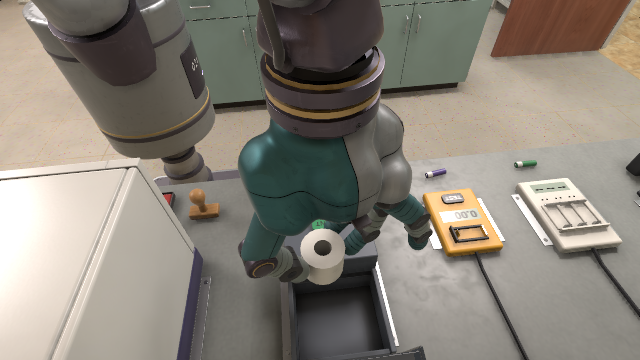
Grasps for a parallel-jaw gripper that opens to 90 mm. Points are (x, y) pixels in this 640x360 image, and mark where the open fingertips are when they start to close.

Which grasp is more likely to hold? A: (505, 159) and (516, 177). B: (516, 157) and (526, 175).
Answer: B

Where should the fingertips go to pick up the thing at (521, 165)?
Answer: [[509, 166], [543, 165]]

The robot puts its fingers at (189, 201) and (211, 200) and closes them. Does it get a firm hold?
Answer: Yes

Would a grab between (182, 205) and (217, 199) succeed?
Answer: Yes

